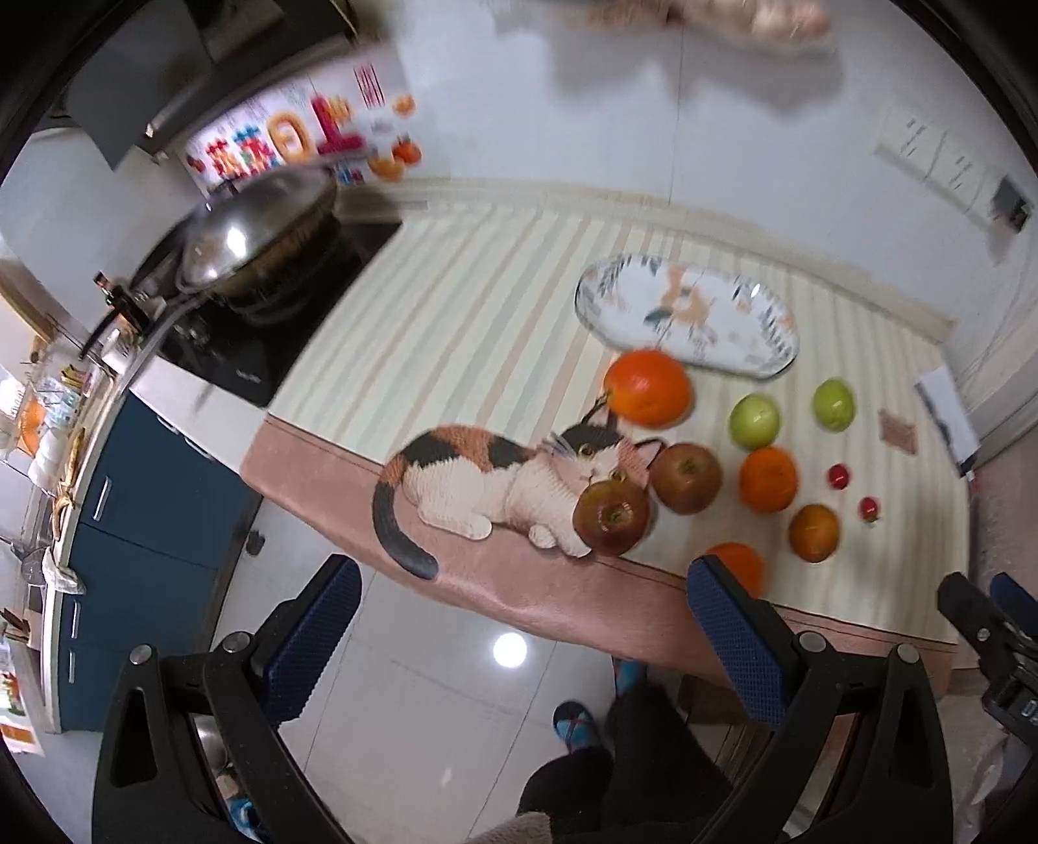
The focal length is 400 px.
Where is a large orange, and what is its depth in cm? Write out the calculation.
Location: (647, 385)
Edge pixels: (648, 348), (648, 427)
Apparent size = 427 − 348 = 79 px
Physical size ≈ 7.4 cm
Distance from the camera = focal length × physical size ÷ apparent size = 400 × 7.4 ÷ 79 = 37.5 cm
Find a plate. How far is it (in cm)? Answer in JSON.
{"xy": [708, 317], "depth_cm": 43.3}
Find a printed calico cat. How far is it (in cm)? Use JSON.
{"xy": [466, 479], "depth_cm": 39.3}
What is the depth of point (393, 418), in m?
0.436
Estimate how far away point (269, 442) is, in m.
0.448
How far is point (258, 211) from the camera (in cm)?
41.1
